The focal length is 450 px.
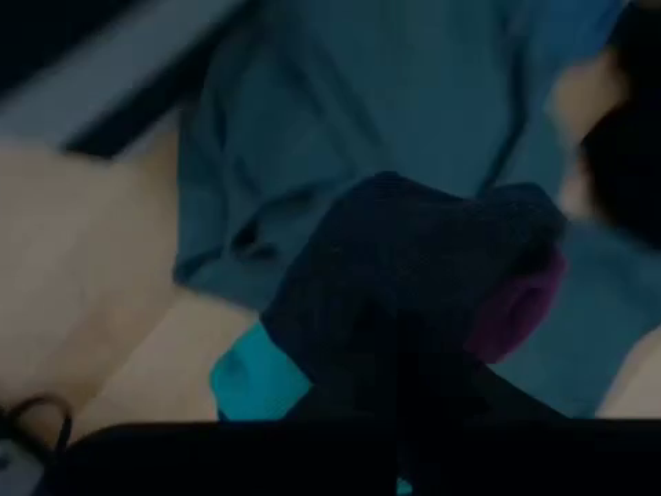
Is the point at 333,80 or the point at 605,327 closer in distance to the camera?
the point at 333,80

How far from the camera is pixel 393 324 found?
0.310 ft

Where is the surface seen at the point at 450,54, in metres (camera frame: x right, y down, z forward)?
(0.067, -0.107, 0.243)

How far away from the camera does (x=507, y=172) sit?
0.856 feet

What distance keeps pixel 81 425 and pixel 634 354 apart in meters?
0.403

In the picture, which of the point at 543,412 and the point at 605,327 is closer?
the point at 543,412

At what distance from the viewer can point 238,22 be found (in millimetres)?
264

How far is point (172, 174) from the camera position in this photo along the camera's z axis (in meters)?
0.327

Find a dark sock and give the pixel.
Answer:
(415, 281)

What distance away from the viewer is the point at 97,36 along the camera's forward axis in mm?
189

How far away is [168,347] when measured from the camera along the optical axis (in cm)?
31.8

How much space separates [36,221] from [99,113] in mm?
127

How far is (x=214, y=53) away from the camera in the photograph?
272 millimetres

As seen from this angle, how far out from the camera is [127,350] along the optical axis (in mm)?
317

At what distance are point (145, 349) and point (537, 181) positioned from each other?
285 millimetres

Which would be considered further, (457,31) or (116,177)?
(116,177)

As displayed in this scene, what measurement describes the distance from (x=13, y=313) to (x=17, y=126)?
0.167 meters

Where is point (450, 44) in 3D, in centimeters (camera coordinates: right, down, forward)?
(6.7, -11.2, 24.3)
